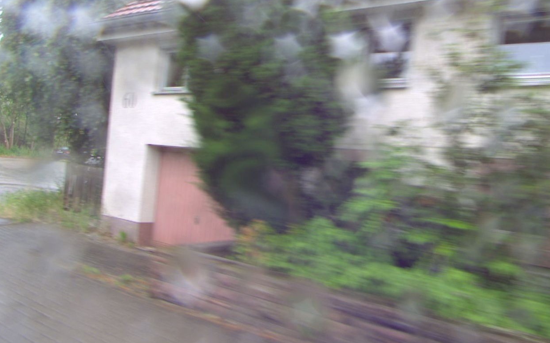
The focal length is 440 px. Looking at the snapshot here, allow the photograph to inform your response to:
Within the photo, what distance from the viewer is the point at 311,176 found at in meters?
6.43

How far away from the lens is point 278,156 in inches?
187

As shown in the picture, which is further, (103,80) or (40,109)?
(103,80)

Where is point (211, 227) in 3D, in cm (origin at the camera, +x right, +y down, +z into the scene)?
(-110, 97, 798)

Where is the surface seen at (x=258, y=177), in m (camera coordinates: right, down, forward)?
(-0.16, 0.07, 4.73)

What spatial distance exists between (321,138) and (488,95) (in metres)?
1.74

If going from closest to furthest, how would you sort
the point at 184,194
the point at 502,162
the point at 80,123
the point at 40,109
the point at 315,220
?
1. the point at 502,162
2. the point at 315,220
3. the point at 184,194
4. the point at 40,109
5. the point at 80,123

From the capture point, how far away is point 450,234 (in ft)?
12.6

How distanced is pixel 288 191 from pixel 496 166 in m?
2.21

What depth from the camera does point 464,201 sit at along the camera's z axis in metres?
3.90

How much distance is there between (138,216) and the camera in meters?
8.83

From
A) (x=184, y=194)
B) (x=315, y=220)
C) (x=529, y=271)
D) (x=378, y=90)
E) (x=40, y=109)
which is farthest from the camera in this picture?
(x=40, y=109)

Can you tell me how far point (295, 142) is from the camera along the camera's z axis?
14.8ft

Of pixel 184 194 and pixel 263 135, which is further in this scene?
pixel 184 194

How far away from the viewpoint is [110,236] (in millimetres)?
9245

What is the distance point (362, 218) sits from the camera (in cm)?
427

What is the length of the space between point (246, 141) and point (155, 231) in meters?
4.90

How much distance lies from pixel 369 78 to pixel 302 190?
1514 millimetres

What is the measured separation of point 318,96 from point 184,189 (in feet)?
15.5

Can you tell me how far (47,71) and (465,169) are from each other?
8.78 metres

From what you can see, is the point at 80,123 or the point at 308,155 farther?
the point at 80,123

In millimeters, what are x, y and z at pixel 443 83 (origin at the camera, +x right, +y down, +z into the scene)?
(1653, -834, 4160)

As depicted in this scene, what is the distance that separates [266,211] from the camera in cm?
510
